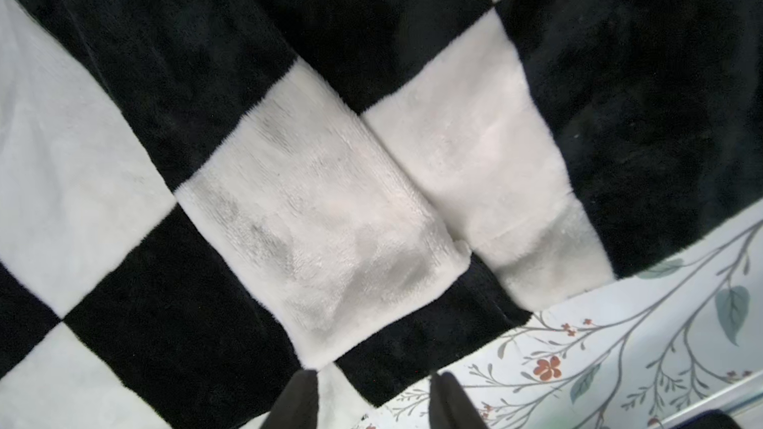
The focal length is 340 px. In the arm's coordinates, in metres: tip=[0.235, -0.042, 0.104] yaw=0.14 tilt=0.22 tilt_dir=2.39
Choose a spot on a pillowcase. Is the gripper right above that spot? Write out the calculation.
Pillowcase: pixel (327, 214)
Going straight down, the gripper lands at: (406, 242)
Error right in the picture ≈ -0.044 m
Error up in the picture ≈ 0.014 m
Picture right, in the arm's axes = (cos(yaw), sin(yaw)) = (cos(0.14), sin(0.14)) = (0.990, 0.140)
Picture up, in the arm's axes = (-sin(yaw), cos(yaw)) = (-0.140, 0.990)
Move = error right × picture right + error up × picture up = -0.044 × (0.990, 0.140) + 0.014 × (-0.140, 0.990) = (-0.046, 0.008) m
New position = tip + move = (0.235, -0.042) + (-0.046, 0.008) = (0.189, -0.034) m
Length of the move = √((-0.046)² + 0.008²) = 0.047 m
Lined up (within 0.02 m)? 0.047 ≥ 0.02, so no
